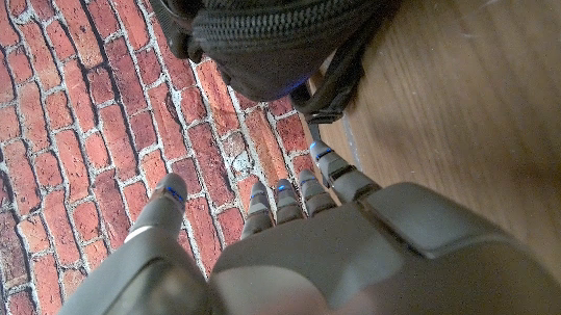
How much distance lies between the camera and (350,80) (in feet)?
0.672

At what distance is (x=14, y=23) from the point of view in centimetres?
55.1

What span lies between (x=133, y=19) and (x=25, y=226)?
55.4cm

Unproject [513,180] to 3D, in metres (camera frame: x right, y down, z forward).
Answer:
(0.097, 0.009, 0.109)

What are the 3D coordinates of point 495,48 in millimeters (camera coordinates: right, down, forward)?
(84, -39, 103)

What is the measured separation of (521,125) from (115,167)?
67.4cm

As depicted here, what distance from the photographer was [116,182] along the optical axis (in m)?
0.534

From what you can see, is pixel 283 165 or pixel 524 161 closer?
pixel 524 161

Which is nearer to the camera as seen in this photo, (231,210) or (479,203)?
(479,203)

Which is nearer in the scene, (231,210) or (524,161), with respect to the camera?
(524,161)

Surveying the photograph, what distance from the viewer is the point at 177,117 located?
0.554 meters

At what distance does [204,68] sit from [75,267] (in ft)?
1.817

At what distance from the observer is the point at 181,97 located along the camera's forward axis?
1.839 ft

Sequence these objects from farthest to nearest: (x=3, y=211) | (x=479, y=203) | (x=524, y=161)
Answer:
(x=3, y=211) > (x=479, y=203) > (x=524, y=161)

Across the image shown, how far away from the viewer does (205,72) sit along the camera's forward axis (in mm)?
564

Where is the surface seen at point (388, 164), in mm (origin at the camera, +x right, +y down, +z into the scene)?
(90, 6, 208)

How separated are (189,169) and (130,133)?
180 mm

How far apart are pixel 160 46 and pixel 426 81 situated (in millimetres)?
611

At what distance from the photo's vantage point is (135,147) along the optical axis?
54.5 cm

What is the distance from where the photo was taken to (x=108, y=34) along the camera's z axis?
558mm

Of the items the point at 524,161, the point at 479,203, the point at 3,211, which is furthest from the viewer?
the point at 3,211

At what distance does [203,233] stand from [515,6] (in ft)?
1.822

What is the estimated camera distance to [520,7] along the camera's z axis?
0.092m
